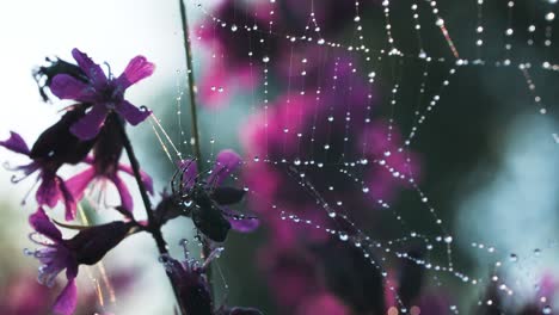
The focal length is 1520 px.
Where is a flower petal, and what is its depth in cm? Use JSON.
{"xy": [72, 88], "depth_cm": 28.5}
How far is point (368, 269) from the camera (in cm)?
34.0
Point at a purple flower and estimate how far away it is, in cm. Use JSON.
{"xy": [102, 93], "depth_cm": 29.1}
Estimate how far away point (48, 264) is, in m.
0.294
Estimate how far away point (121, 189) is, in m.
0.315
